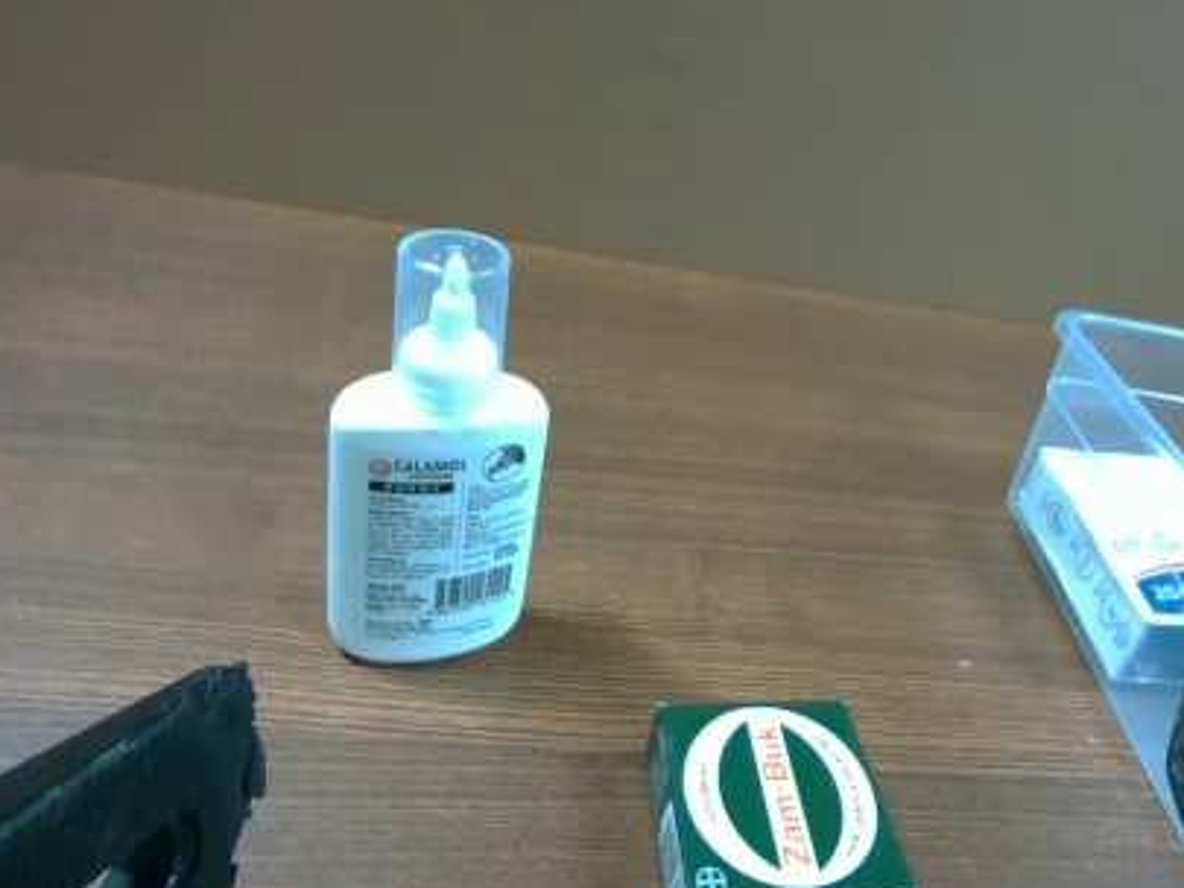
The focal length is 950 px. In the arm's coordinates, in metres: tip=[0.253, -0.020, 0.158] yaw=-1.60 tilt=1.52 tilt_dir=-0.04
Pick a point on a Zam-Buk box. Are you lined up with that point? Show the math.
Zam-Buk box: pixel (779, 801)
Spot straight below the gripper: below the picture
Error right in the picture ≈ 0.051 m
Error up in the picture ≈ 0.105 m
Picture right, in the arm's axes = (cos(yaw), sin(yaw)) = (cos(-1.60), sin(-1.60)) = (-0.029, -1.000)
Picture up, in the arm's axes = (-sin(yaw), cos(yaw)) = (1.000, -0.029)
Move = error right × picture right + error up × picture up = 0.051 × (-0.029, -1.000) + 0.105 × (1.000, -0.029) = (0.104, -0.054) m
New position = tip + move = (0.253, -0.020) + (0.104, -0.054) = (0.357, -0.074) m
Distance to move = √(0.104² + (-0.054)²) = 0.117 m
Lined up (within 0.02 m)? 0.117 ≥ 0.02, so no
